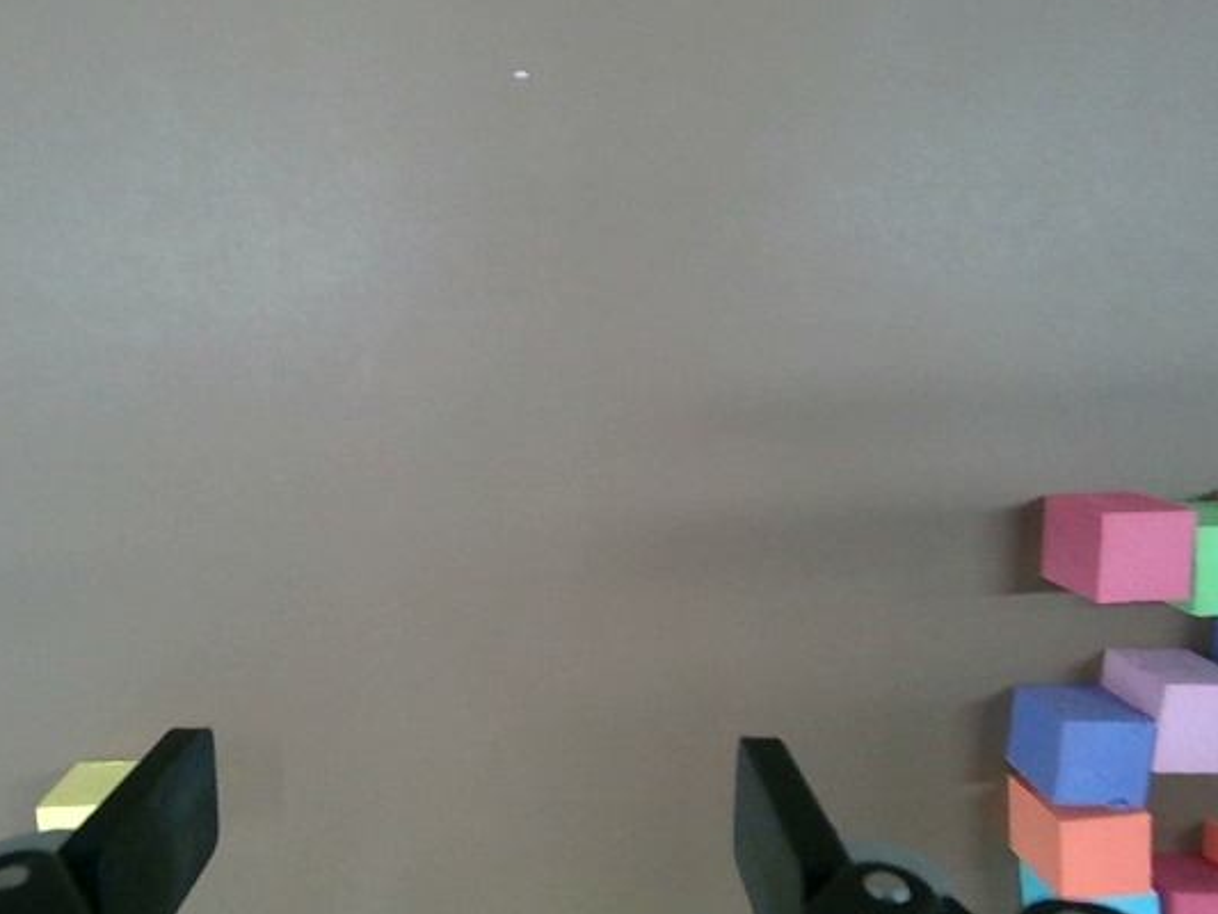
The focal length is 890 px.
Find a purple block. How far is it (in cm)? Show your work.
Location: (1082, 746)
Opposite edges: (1077, 806), (1084, 687)
Size in the image = sqrt((1084 - 1077)^2 + (806 - 687)^2) = 119 px
Actual size: about 8.0 cm
Depth = focal length * actual size / size in the image = 890 * 8.0 / 119 = 59.8 cm
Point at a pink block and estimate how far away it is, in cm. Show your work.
Location: (1116, 547)
Opposite edges: (1119, 492), (1119, 602)
Size in the image = 602 - 492 = 110 px
Actual size: about 7.4 cm
Depth = focal length * actual size / size in the image = 890 * 7.4 / 110 = 59.9 cm
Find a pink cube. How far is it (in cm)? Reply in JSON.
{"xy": [1207, 908], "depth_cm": 58.8}
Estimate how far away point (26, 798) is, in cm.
63.5
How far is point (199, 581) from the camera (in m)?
0.611
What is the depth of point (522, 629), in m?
0.617
